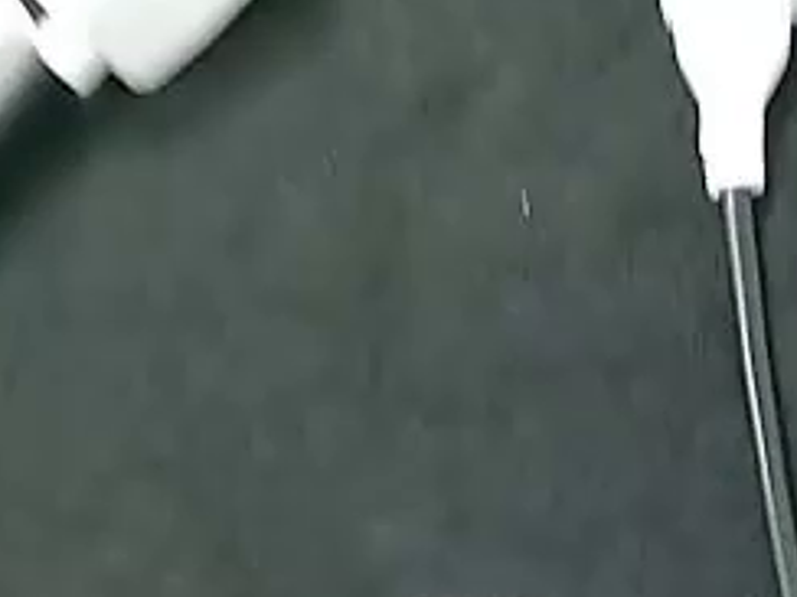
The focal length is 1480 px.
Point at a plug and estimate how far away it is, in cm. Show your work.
Pixel: (730, 1)
Opposite edges: (674, 40), (788, 40)
Size in pixels = 788 − 674 = 114 px
Physical size ≈ 1.9 cm
Depth = focal length × physical size ÷ size in pixels = 1480 × 1.9 ÷ 114 = 24.7 cm
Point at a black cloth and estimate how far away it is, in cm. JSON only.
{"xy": [302, 347], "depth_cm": 25.4}
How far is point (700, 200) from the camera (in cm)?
24.9
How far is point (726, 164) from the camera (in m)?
0.25
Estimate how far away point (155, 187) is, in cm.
27.1
